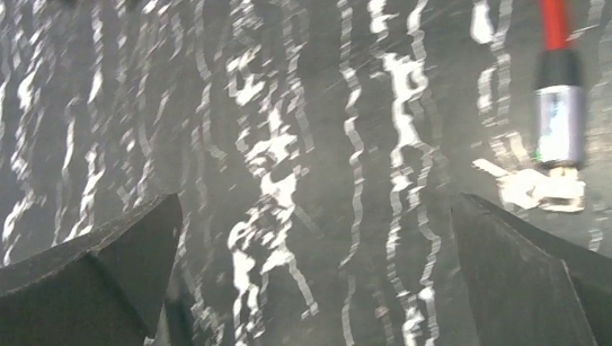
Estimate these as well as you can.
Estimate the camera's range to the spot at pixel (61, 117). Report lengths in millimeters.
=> 509 millimetres
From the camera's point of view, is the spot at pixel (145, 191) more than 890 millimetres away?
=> no
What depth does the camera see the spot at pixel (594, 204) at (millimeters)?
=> 252 millimetres
